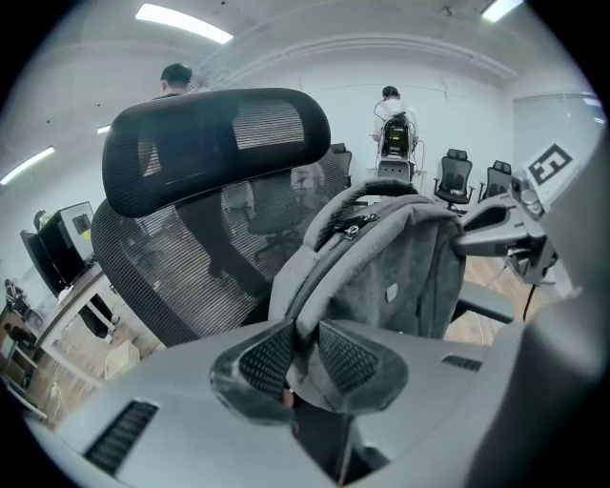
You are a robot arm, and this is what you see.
Do you have the headrest in sight? Yes
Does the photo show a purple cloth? No
